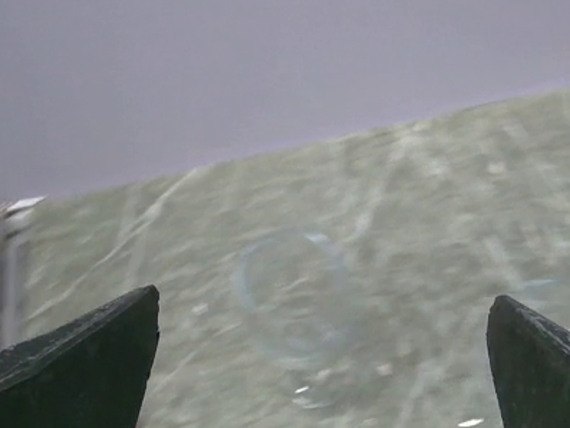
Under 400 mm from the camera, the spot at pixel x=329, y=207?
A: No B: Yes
A
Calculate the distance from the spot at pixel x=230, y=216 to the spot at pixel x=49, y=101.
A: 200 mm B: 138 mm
A
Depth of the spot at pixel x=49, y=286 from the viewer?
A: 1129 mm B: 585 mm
B
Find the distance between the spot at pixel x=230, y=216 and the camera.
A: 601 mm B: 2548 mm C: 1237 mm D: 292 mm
A
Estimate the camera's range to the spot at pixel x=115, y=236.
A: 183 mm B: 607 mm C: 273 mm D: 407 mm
B
